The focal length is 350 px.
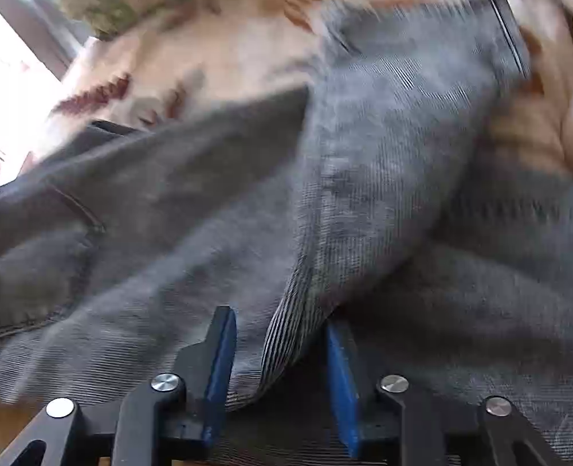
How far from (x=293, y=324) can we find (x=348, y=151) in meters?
0.072

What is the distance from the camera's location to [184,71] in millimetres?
319

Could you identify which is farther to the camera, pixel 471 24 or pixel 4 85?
pixel 4 85

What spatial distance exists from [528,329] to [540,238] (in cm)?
4.9

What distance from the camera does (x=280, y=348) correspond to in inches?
4.59

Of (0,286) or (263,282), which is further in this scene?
(0,286)

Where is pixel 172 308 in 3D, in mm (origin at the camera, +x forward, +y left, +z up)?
(157, 53, -36)

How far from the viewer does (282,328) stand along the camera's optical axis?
0.384 ft

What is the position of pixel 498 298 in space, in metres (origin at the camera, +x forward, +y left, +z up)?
(0.120, -0.085, -0.026)

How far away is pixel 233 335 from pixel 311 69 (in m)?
0.220

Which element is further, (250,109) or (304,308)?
(250,109)

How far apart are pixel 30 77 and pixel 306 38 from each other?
3369 millimetres

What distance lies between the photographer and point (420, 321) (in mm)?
126

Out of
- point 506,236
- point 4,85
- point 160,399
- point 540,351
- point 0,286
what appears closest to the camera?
point 160,399

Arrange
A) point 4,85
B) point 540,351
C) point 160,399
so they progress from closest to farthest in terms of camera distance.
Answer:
1. point 160,399
2. point 540,351
3. point 4,85

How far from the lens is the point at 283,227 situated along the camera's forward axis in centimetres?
16.4

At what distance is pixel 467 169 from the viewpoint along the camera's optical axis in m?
0.159

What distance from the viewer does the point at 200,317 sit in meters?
0.152

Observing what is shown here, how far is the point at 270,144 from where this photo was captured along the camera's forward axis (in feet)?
0.627

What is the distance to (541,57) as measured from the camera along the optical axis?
202mm

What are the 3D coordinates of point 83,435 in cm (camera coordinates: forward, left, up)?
(6.2, 4.6, -4.8)

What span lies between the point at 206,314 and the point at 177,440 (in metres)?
0.089

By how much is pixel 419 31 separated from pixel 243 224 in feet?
0.582
